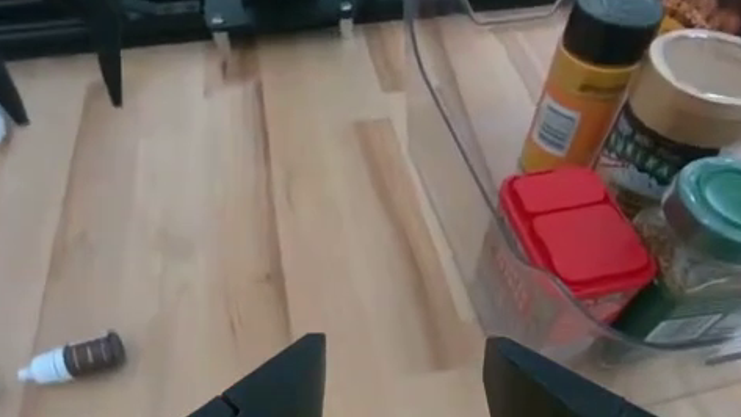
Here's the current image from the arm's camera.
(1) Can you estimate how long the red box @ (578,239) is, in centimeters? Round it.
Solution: 7 cm.
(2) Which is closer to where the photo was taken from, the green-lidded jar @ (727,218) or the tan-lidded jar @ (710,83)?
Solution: The green-lidded jar.
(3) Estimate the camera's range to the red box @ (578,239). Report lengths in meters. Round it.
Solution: 0.21 m.
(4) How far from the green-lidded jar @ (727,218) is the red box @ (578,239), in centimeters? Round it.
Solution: 5 cm.
